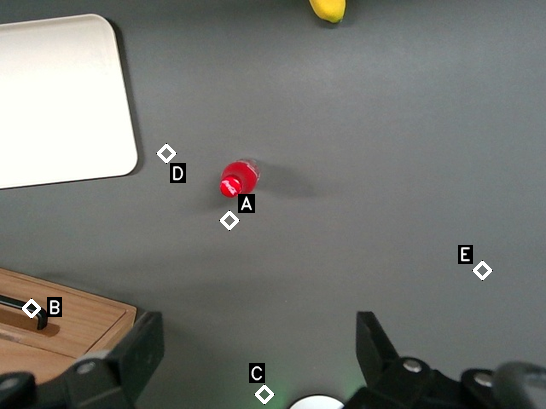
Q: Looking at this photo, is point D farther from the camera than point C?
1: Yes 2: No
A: 2
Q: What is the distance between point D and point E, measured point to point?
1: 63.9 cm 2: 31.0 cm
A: 1
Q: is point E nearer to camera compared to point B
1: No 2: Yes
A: 1
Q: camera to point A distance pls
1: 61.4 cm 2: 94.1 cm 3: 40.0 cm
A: 1
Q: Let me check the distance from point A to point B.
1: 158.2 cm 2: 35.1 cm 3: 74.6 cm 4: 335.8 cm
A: 2
